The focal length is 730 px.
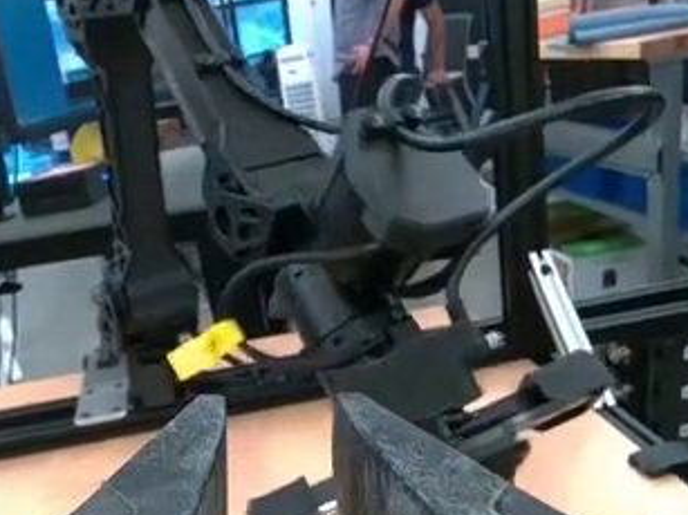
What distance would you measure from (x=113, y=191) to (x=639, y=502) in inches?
18.33

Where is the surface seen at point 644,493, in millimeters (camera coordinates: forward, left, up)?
(520, -200, -161)

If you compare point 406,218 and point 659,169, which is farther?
point 659,169

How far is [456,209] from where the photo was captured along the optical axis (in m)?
0.34

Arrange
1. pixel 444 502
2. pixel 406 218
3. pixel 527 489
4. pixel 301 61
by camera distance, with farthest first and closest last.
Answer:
pixel 301 61
pixel 527 489
pixel 406 218
pixel 444 502

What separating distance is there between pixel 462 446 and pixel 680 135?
2261 millimetres

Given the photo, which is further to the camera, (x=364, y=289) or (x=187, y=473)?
(x=364, y=289)

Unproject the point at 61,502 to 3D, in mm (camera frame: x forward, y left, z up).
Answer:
(555, 231, -202)

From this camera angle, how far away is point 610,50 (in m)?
2.38

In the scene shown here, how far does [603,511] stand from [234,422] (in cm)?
31.6

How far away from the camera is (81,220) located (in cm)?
96.8

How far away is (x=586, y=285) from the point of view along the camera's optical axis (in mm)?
2563

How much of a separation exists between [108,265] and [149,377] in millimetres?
116

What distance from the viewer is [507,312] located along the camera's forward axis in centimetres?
73.8

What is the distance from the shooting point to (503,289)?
2.422ft

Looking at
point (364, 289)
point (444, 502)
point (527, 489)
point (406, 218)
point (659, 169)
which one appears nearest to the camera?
point (444, 502)

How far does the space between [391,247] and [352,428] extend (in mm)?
250

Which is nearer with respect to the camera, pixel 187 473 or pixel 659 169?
pixel 187 473

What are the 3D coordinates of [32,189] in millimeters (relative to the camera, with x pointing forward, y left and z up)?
(1003, 451, 101)

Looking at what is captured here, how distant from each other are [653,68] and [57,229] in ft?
6.56

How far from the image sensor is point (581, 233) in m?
2.90

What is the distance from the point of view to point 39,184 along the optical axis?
3.295ft

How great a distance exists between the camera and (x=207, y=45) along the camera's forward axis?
0.47 metres
